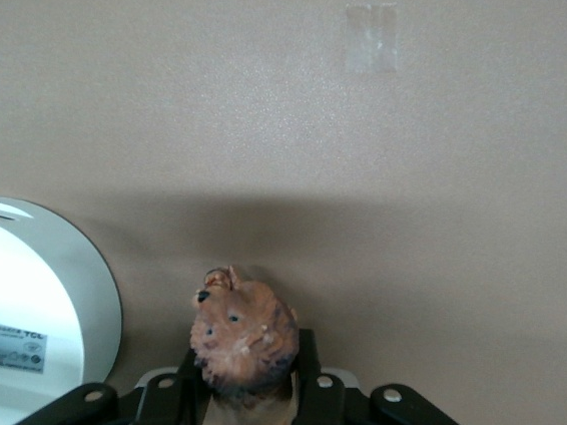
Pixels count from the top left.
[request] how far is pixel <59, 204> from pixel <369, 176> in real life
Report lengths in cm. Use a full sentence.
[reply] Pixel <59, 204> lies at a distance from pixel <369, 176> of about 14.7 cm.
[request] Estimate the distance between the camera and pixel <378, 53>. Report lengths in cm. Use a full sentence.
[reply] The distance from the camera to pixel <378, 53> comes out to 17.5 cm.
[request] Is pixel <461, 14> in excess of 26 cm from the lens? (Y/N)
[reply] N
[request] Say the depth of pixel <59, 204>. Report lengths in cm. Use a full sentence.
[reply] Measured from the camera, pixel <59, 204> is 18.3 cm away.
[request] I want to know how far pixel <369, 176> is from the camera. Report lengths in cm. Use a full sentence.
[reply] The camera depth at pixel <369, 176> is 18.2 cm.
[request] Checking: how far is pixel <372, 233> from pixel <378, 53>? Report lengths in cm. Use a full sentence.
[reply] From pixel <372, 233> to pixel <378, 53> it is 8.2 cm.
